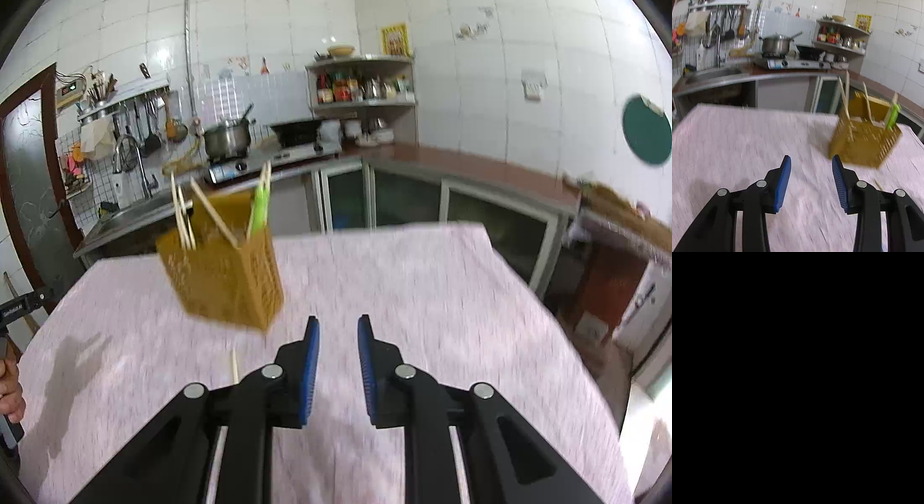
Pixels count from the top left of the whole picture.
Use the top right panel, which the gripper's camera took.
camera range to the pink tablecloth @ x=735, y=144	12 inches
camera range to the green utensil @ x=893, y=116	11 inches
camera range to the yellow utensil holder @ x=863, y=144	11 inches
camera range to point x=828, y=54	65 inches
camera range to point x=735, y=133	14 inches
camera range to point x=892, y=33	42 inches
